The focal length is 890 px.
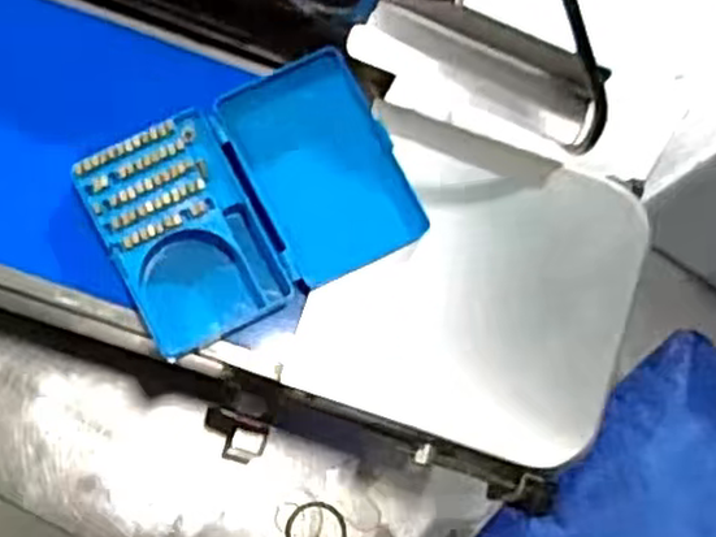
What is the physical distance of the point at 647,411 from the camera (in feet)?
1.628

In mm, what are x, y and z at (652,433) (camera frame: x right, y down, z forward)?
(155, 90, 490)

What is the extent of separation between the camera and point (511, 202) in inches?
18.89

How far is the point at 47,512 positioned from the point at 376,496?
0.216 metres

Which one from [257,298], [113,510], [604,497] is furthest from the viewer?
[113,510]

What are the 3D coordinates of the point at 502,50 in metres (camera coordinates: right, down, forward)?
(0.068, -0.104, 0.463)

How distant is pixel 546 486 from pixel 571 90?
19.8cm

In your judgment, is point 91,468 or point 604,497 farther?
point 91,468

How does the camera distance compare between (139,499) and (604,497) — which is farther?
(139,499)

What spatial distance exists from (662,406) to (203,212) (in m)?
0.269

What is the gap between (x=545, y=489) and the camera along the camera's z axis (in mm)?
461

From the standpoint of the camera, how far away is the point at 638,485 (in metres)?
0.477

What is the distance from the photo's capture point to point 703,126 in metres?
0.703

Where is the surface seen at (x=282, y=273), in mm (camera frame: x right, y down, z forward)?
(-37, 3, 426)

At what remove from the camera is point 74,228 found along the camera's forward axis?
432 mm

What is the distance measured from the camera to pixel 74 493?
53.7cm

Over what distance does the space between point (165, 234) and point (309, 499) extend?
238 mm

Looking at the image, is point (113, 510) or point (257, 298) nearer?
point (257, 298)

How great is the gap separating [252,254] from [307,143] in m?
0.063

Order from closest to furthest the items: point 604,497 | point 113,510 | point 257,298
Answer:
point 257,298 < point 604,497 < point 113,510

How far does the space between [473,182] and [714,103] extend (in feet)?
0.991

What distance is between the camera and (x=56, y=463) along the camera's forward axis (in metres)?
0.536

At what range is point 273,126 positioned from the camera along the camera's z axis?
0.443 m
